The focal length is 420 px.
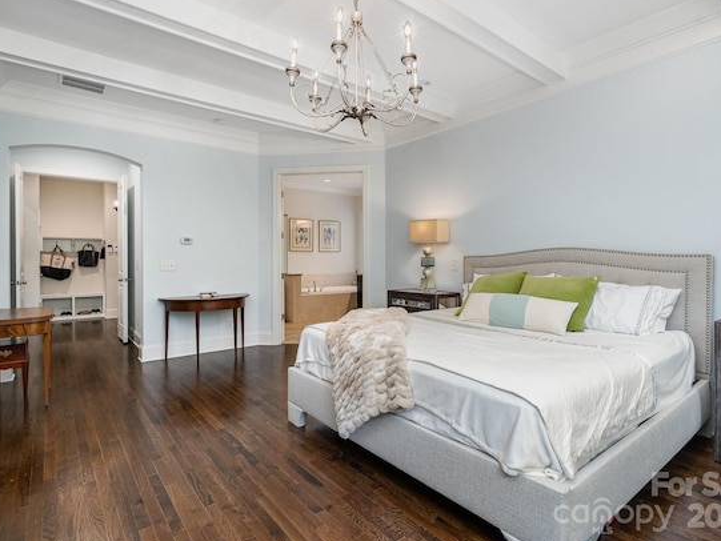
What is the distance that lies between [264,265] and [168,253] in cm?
120

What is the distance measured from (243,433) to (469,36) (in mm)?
3128

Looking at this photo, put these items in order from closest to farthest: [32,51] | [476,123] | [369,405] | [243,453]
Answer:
1. [369,405]
2. [243,453]
3. [32,51]
4. [476,123]

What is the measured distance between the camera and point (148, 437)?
108 inches

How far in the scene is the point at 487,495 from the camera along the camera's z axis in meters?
1.66

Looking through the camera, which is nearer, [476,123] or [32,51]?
[32,51]

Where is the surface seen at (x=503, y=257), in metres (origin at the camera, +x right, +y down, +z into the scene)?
(1.37, -0.12, 4.02)

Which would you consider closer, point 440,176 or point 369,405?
point 369,405

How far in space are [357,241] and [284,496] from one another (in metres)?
7.70

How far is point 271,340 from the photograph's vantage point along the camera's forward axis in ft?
18.4

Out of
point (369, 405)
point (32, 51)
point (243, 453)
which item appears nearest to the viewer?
point (369, 405)

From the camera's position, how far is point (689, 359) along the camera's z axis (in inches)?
104

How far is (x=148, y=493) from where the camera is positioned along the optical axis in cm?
209

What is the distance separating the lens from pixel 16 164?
4664 millimetres

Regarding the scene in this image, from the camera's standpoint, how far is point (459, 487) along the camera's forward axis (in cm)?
178

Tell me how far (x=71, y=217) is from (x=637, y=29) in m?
9.19

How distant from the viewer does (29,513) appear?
6.30 feet

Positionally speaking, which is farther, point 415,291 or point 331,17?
point 415,291

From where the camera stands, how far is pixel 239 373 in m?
4.26

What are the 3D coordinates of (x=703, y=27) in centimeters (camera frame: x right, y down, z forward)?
(231, -164, 280)

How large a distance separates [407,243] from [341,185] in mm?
3752

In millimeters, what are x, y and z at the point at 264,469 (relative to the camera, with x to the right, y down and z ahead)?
(-531, 1103, 2334)

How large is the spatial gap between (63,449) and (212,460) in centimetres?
96
